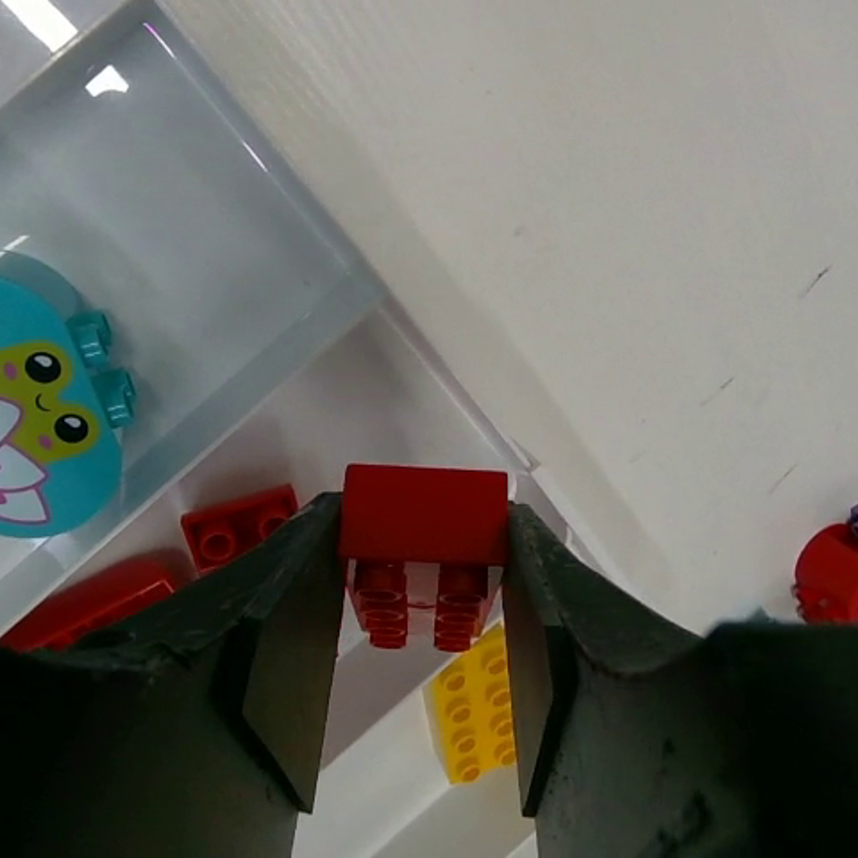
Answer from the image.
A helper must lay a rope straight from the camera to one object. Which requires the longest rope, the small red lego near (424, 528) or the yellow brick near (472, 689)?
the yellow brick
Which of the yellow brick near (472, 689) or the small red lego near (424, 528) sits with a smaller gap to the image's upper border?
the small red lego
